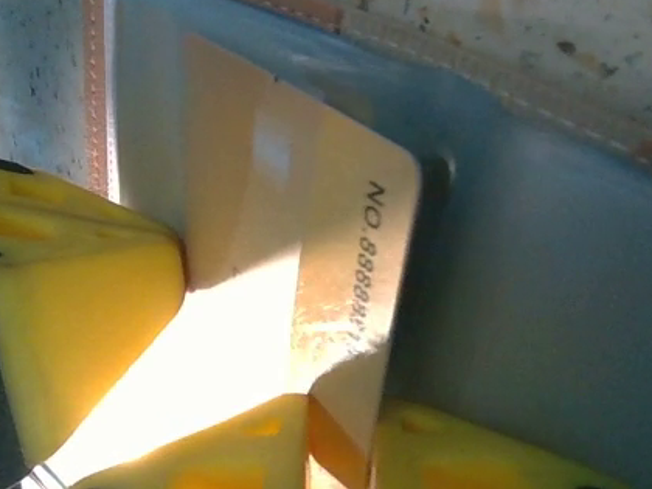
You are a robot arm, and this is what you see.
pixel (345, 416) depth value: 0.09 m
farther from lens, pixel (334, 224) or pixel (228, 228): pixel (228, 228)
larger camera distance pixel (336, 30) or pixel (33, 152): pixel (33, 152)
pixel (405, 247) z distance from camera: 0.07 m
pixel (345, 416) / pixel (336, 30) distance: 0.06 m
depth reading for pixel (34, 177): 0.12 m
spatial distance pixel (33, 152) to pixel (228, 228): 0.09 m
